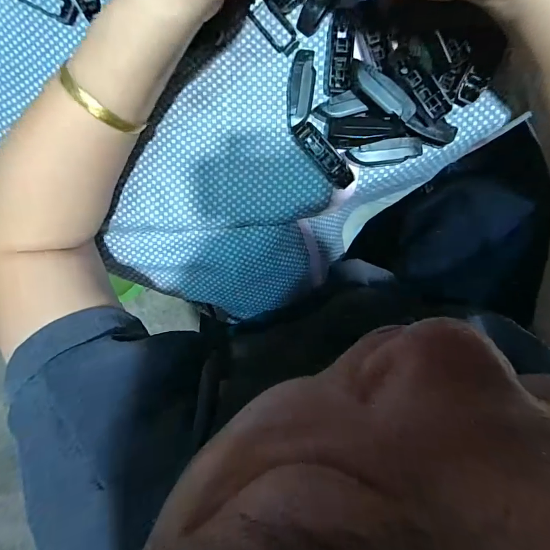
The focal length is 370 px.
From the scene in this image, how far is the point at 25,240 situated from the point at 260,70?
8.47 inches

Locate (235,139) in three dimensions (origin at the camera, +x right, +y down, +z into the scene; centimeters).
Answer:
(-3.2, -10.8, 29.4)

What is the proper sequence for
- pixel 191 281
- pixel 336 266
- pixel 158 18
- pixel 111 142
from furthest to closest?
1. pixel 336 266
2. pixel 191 281
3. pixel 111 142
4. pixel 158 18

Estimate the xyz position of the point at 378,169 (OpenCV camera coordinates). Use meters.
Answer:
(0.081, -0.083, 0.289)

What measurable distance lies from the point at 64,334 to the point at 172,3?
19.6 centimetres

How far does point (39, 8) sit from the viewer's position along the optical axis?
0.287 m

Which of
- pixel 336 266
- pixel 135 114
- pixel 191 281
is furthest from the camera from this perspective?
pixel 336 266

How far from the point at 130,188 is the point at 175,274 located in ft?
0.350

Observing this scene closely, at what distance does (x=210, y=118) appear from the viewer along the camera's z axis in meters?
0.293

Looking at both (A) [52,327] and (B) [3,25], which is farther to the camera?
(B) [3,25]

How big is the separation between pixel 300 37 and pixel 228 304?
0.865 feet

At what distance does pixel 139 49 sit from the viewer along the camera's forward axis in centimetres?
19.2

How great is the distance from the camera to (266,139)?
0.292 m

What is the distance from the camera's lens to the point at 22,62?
11.90 inches

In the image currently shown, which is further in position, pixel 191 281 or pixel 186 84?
pixel 191 281

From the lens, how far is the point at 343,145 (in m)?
0.278

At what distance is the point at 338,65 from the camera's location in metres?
0.275

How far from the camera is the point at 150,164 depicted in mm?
300

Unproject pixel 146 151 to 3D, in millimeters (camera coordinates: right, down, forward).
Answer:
(-103, -100, 297)

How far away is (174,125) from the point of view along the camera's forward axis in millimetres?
293

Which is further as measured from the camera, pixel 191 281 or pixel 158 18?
pixel 191 281

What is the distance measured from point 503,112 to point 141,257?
12.78 inches

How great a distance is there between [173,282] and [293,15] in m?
0.259
